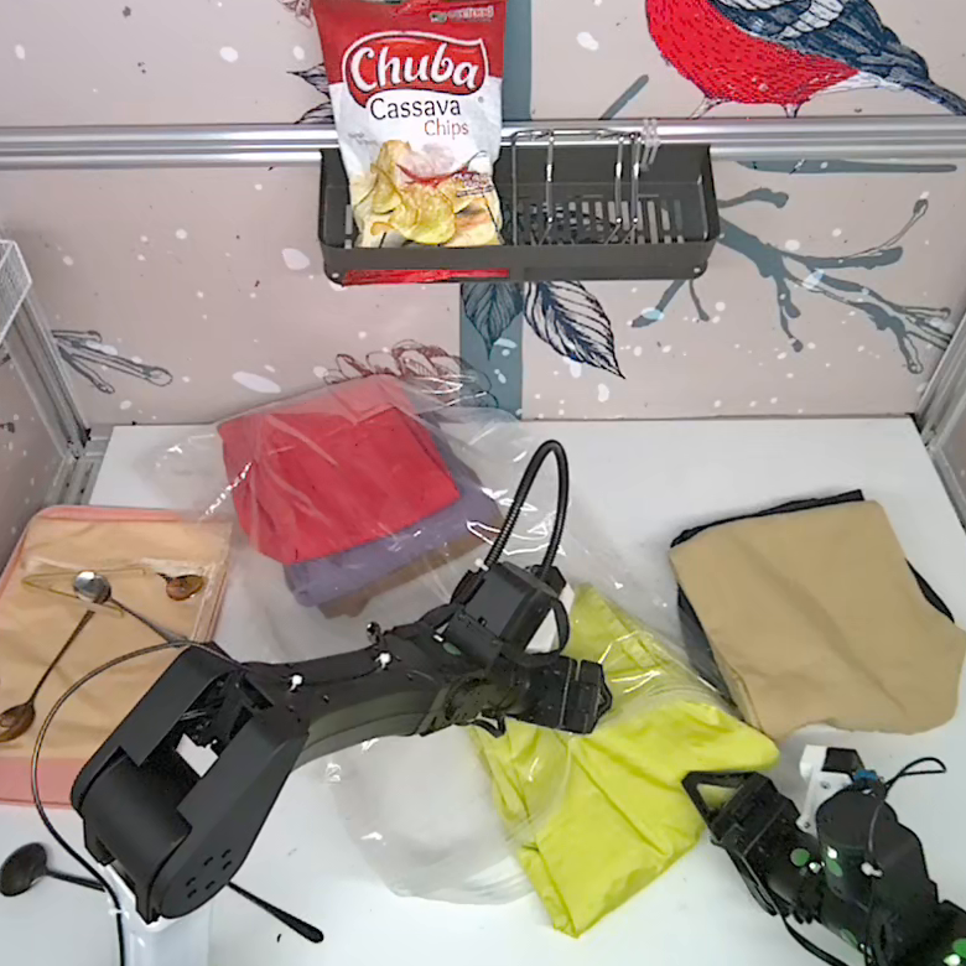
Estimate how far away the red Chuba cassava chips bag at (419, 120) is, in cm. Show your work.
Edges: (335, 120), (503, 120)
Physical size ≈ 16.2 cm
Apparent size = 503 − 335 = 168 px
Focal length ≈ 900 px
Distance from the camera = focal length × physical size ÷ apparent size = 900 × 16.2 ÷ 168 = 86.8 cm
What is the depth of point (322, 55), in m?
0.854
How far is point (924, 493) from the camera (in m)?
1.195
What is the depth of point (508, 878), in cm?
84.8
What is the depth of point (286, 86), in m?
0.922
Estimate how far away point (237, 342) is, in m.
1.160
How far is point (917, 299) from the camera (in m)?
1.153
